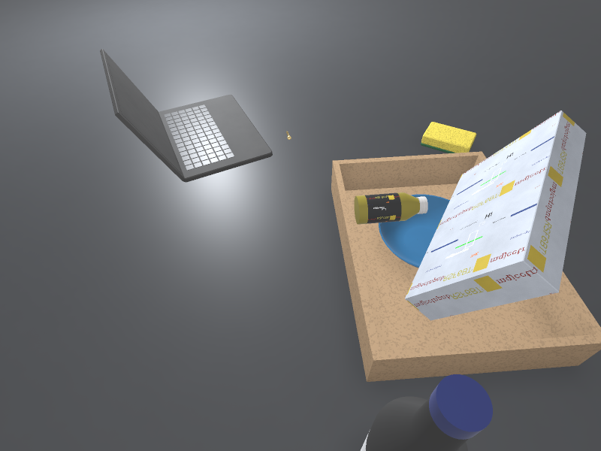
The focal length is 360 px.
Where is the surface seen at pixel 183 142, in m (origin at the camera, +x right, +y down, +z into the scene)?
(-0.285, -0.202, 0.878)

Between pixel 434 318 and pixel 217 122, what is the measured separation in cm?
71.0

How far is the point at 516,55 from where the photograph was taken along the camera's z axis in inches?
46.55

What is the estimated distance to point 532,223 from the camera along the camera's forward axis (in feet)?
1.274

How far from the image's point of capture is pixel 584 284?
23.44 inches

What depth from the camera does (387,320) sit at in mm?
558

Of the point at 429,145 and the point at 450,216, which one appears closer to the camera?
the point at 450,216

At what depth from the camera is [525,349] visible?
45.0 centimetres

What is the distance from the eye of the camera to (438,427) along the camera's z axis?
207mm

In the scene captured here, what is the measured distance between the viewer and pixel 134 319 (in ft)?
1.882

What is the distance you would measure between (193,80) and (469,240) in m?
0.974

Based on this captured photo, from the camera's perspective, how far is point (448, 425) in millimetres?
196

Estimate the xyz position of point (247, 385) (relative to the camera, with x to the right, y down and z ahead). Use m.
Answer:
(-0.073, 0.222, 0.500)

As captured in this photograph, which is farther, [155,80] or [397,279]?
[155,80]

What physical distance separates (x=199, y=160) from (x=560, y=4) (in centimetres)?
167.2

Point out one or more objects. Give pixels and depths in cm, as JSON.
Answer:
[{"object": "bottle", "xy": [388, 207], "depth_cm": 60.8}, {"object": "box", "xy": [504, 225], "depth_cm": 43.1}, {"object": "laptop", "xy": [187, 129], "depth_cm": 91.4}, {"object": "sponge", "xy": [448, 138], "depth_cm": 83.3}]

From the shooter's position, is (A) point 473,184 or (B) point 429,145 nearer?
(A) point 473,184

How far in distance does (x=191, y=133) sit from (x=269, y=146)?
201 millimetres
